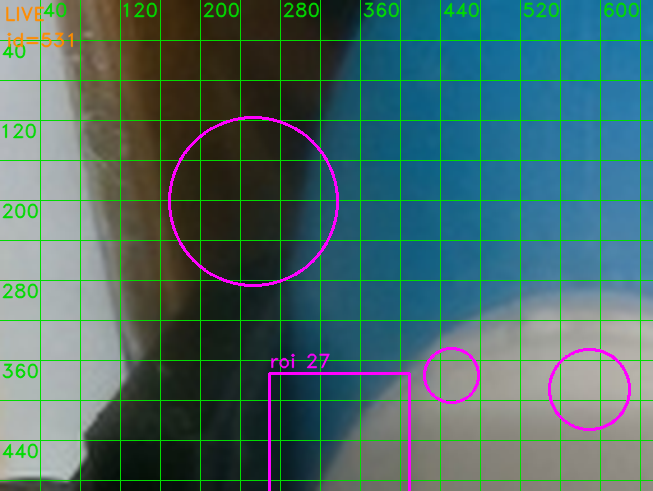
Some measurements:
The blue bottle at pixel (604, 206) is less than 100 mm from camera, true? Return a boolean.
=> true
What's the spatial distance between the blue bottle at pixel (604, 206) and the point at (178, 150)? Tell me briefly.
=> About 59 mm apart.
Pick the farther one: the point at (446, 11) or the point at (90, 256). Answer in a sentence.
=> It would be the point at (90, 256).
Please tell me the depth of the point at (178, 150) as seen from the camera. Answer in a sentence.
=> It's 115 mm away.
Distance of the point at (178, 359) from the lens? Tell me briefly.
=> Around 81 mm.
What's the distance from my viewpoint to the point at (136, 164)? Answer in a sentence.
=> That's 107 mm.
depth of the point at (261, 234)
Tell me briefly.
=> Roughly 129 mm from the viewpoint.
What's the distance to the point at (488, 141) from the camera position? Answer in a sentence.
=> Its depth is about 74 mm.
